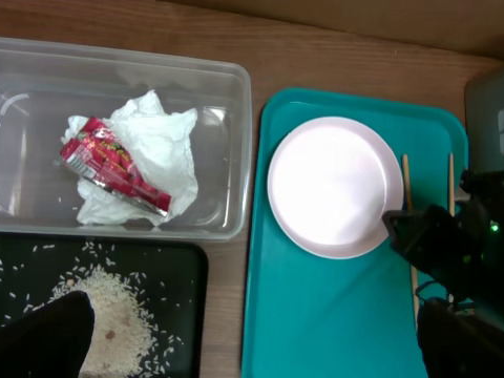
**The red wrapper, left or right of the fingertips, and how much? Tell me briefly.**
7.1 in to the left or so.

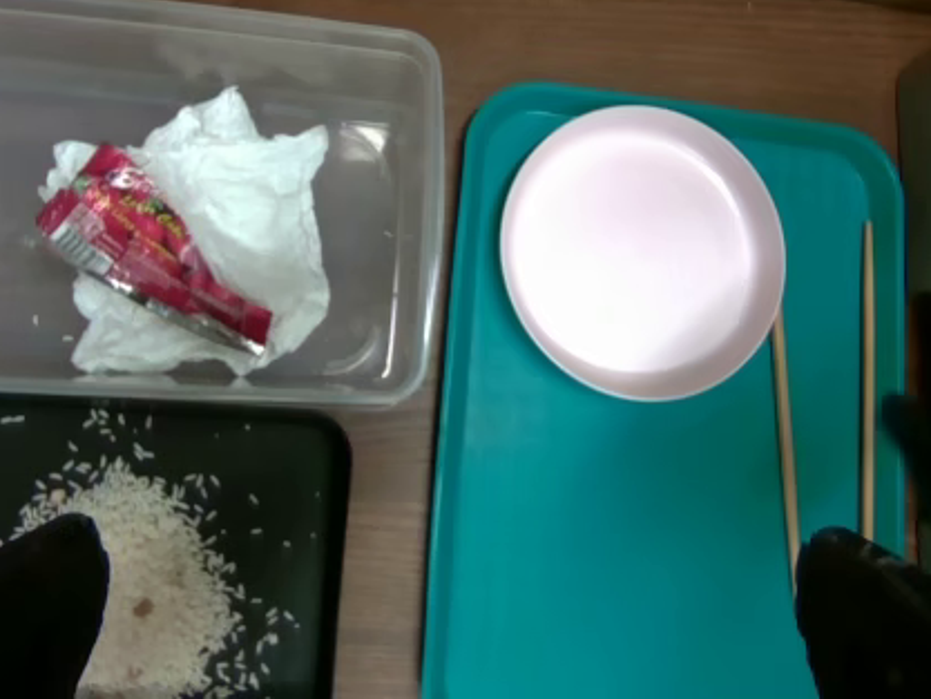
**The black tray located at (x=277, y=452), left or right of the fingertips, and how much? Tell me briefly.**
4.1 in to the left or so.

